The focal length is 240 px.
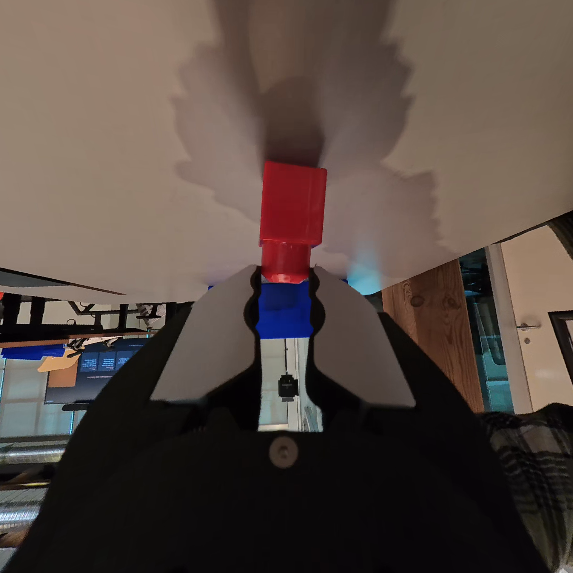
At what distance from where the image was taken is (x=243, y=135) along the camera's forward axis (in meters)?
0.108

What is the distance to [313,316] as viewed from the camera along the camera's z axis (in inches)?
4.15

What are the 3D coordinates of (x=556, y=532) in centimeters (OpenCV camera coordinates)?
(22.8, 20.8, 20.4)

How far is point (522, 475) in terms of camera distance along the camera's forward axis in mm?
226

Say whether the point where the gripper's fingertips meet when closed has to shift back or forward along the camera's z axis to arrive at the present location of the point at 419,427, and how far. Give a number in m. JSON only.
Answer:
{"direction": "back", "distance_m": 0.086}

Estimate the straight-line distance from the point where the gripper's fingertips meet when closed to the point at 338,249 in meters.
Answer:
0.146

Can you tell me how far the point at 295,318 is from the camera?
42.7cm

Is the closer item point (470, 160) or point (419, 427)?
point (419, 427)

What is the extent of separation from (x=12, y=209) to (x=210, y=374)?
0.666ft

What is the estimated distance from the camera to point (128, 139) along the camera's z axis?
0.354 feet

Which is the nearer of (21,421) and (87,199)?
(87,199)

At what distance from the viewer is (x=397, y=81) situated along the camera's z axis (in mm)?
87

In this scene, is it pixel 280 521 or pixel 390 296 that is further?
pixel 390 296

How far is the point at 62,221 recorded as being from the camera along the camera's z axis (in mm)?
182

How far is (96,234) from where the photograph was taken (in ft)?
0.684

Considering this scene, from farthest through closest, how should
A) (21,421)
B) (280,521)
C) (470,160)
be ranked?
(21,421) → (470,160) → (280,521)

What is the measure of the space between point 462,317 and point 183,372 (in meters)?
0.811

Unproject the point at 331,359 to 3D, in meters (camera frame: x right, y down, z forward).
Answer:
(0.014, 0.022, 0.074)

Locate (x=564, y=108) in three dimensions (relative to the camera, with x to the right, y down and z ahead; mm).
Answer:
(117, -75, 101)

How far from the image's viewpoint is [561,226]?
293 millimetres

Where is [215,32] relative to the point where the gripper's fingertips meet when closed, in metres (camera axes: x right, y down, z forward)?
(-0.020, -0.065, -0.073)

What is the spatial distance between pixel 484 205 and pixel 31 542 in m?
0.261

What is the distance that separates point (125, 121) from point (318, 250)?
20.4cm

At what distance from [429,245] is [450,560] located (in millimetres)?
287

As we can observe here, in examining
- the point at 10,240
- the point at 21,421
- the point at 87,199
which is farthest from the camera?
the point at 21,421

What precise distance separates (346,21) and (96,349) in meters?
4.978

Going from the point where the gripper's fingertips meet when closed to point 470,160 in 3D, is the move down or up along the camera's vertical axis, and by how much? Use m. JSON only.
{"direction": "up", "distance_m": 0.059}
